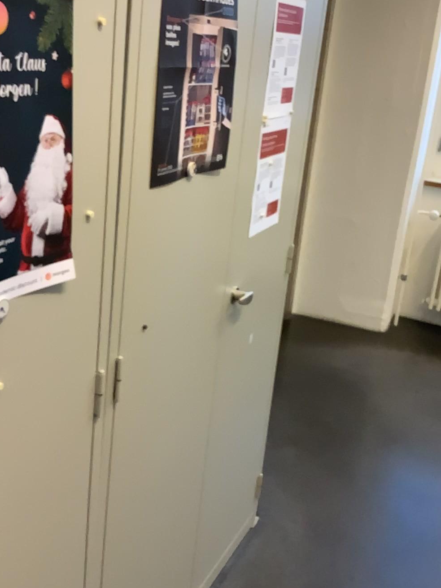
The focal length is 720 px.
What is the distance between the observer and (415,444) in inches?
121

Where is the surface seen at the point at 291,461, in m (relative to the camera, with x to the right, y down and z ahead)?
(0.28, 0.66, 2.86)

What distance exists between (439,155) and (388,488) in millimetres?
2250

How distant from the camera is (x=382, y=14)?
372 cm

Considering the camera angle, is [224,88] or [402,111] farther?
[402,111]

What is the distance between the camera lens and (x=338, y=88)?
12.7ft

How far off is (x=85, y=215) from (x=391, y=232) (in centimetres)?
315

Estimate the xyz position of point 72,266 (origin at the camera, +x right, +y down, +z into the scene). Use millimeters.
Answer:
(-226, -43, 1111)

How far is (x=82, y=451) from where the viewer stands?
4.26 feet

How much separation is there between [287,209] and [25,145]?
1.18m

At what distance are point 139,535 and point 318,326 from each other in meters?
2.73

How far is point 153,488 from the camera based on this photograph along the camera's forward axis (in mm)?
1648

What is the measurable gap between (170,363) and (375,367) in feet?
7.91

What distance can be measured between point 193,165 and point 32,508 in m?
0.69

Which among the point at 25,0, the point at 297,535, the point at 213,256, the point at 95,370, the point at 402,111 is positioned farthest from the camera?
the point at 402,111

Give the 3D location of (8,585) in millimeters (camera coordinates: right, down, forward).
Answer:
(-332, 458, 1175)

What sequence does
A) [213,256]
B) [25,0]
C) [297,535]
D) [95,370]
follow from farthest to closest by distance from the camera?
[297,535]
[213,256]
[95,370]
[25,0]

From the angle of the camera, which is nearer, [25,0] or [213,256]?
[25,0]

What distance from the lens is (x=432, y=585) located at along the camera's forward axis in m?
2.28

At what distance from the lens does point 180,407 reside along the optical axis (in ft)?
5.55

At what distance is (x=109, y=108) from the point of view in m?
1.11

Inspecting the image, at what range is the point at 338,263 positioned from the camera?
421 cm

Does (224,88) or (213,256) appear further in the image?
(213,256)
